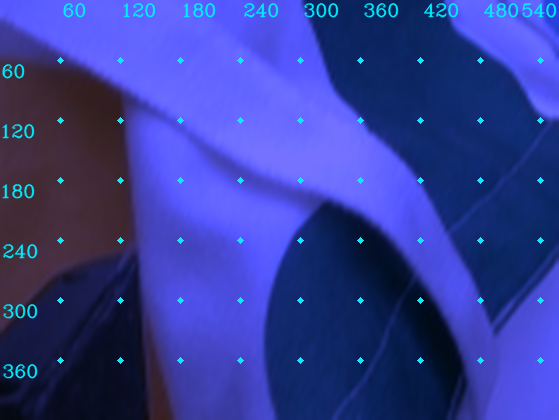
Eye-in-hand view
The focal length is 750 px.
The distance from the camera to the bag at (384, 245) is 13 centimeters.
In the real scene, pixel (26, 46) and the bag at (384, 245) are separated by 9 centimeters, point to point.
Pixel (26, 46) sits 16 centimeters from the camera.
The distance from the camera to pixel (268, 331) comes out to 12 centimeters.
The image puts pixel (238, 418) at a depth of 11 centimeters.
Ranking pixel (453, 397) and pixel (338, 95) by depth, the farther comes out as pixel (338, 95).
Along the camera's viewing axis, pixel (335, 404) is 11 centimeters out.
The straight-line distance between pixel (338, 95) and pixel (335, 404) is 10 centimeters.
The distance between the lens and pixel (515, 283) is 18 centimeters.
